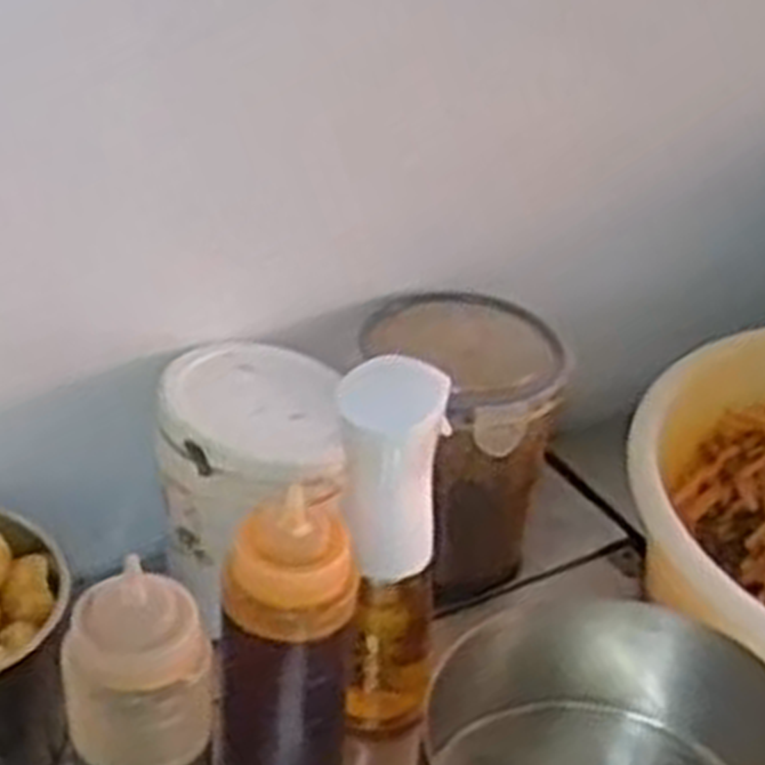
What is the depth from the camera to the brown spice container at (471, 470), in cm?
92.7
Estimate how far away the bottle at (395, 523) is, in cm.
77.7
